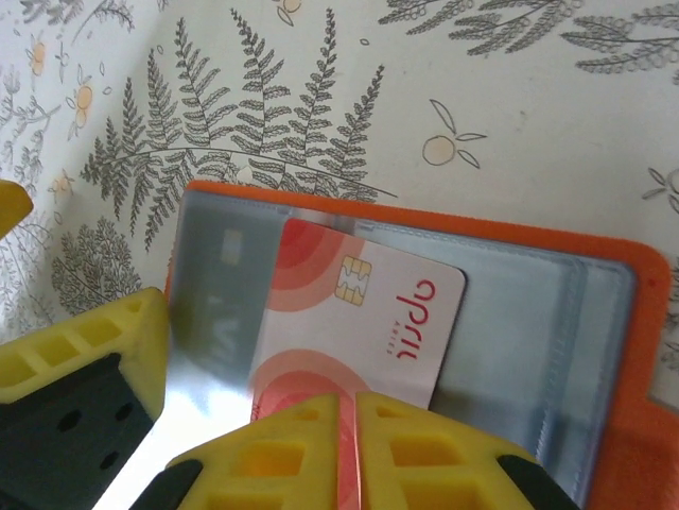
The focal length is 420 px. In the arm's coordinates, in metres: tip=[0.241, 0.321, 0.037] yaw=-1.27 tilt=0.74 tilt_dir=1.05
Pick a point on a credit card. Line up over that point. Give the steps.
Credit card: pixel (361, 308)
Going straight down, the gripper lands at: (386, 393)
Gap right in the image ~ -0.007 m
Gap up in the image ~ 0.022 m
Image right, in the arm's axes = (cos(yaw), sin(yaw)) = (cos(-1.27), sin(-1.27)) = (0.296, -0.955)
Image up, in the arm's axes = (-sin(yaw), cos(yaw)) = (0.955, 0.296)
Move = gap right * image right + gap up * image up = -0.007 * (0.296, -0.955) + 0.022 * (0.955, 0.296) = (0.019, 0.013) m
Target = tip + move = (0.241, 0.321) + (0.019, 0.013) = (0.260, 0.334) m
Length of the move = sqrt(0.019**2 + 0.013**2) = 0.023 m
Lined up already (within 0.02 m)? 0.023 >= 0.02, so no
